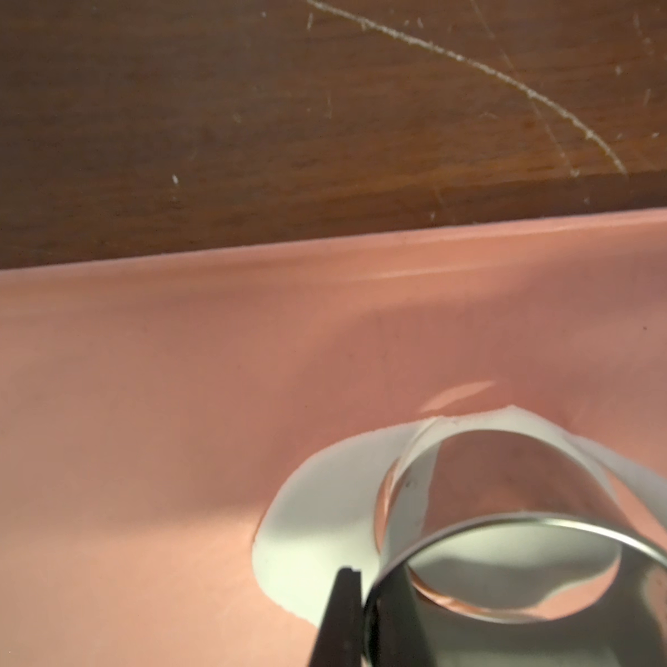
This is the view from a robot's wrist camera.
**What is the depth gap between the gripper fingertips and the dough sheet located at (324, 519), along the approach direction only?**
0.019 meters.

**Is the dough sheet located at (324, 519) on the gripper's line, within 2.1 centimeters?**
yes

